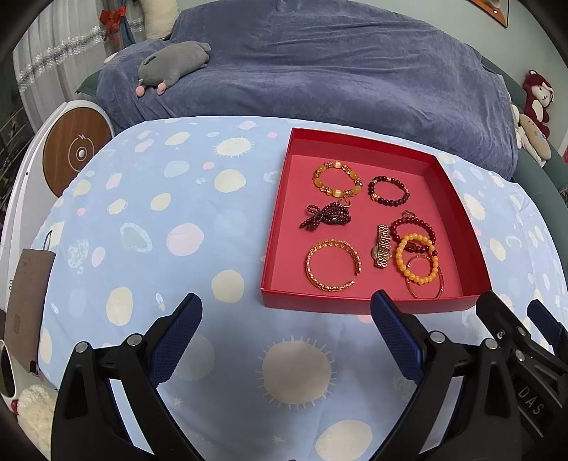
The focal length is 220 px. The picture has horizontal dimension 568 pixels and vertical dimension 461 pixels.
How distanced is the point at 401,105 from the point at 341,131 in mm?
559

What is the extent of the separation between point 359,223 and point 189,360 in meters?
0.24

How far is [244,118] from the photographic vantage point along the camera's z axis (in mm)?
418

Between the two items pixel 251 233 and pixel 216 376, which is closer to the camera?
pixel 216 376

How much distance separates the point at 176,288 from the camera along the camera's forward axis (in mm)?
200

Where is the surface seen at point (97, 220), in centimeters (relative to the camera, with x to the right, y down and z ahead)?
(-29.3, -1.7, 25.0)

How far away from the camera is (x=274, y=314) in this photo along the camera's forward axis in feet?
0.63

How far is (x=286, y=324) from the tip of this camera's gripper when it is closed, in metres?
0.07

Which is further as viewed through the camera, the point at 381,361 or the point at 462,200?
the point at 462,200

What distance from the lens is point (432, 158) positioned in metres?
0.29

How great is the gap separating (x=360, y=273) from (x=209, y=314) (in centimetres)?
15.8

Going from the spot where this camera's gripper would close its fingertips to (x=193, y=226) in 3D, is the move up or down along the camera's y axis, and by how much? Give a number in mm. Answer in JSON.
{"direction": "up", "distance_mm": 39}

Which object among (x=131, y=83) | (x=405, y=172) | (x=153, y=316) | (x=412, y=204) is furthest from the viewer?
(x=131, y=83)

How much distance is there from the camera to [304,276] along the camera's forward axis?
0.703 feet

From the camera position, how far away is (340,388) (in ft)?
0.49

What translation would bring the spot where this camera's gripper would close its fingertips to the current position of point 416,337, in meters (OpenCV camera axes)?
(0.050, 0.006, -0.066)

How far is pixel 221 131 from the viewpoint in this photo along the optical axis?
38.6cm

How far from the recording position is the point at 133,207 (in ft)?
0.87

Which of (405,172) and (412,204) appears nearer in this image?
(412,204)

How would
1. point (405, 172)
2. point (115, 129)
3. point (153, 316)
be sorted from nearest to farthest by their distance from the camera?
point (153, 316), point (405, 172), point (115, 129)

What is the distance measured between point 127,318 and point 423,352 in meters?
0.25

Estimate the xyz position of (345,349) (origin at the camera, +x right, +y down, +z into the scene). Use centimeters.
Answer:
(5.5, 10.8, 17.2)

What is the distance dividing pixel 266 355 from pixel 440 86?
4.528 feet

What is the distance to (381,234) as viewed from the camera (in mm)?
241

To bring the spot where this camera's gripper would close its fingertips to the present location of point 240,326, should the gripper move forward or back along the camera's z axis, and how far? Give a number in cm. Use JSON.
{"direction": "forward", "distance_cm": 5.2}

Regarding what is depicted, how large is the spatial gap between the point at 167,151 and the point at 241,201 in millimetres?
212

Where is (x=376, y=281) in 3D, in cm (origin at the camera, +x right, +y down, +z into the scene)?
(9.7, 5.4, 21.1)
